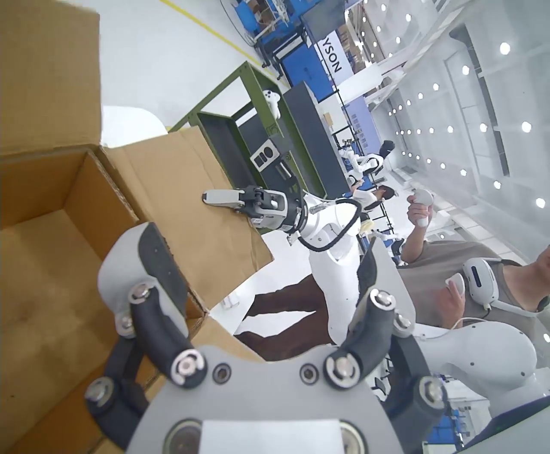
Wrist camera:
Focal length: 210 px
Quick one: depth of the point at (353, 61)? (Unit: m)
4.97m.
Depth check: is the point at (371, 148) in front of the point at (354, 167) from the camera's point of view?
No.
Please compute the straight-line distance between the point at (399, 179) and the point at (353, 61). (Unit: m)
3.35m.
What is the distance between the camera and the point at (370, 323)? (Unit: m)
0.07m.
